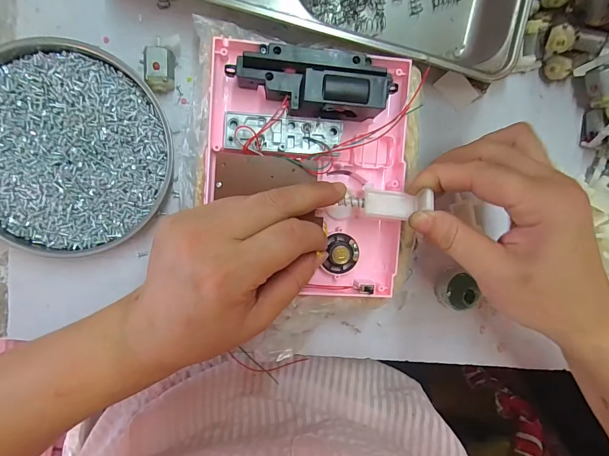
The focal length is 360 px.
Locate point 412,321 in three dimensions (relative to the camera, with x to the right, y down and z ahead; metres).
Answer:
(0.091, 0.078, 0.301)

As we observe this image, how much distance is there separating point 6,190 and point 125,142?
3.12 inches

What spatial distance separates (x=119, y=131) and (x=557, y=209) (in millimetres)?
268

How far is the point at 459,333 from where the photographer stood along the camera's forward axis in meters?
0.31

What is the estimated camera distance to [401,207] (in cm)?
22.9

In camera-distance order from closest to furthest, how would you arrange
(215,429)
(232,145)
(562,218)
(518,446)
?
(562,218), (232,145), (215,429), (518,446)

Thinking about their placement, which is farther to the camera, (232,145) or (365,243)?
(365,243)

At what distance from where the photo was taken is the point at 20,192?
23.5cm

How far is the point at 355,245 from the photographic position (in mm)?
253

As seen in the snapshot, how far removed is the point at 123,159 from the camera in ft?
0.82

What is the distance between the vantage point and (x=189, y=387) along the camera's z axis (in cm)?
31.6

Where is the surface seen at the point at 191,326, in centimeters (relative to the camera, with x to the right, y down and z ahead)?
(-5.9, 5.1, 18.8)

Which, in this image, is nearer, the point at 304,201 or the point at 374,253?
the point at 304,201

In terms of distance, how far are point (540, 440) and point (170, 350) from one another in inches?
23.36

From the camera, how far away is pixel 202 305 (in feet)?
0.59

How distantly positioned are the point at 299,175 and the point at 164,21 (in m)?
0.15

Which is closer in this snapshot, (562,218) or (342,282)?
(562,218)

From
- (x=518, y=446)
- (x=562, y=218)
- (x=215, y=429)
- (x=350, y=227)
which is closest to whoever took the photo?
(x=562, y=218)

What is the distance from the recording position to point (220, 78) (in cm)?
23.5

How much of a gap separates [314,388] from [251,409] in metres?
0.06

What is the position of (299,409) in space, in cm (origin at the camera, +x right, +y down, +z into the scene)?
(-0.4, 15.1, 29.8)

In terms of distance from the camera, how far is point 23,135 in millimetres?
236

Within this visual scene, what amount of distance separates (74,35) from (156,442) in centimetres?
31.5
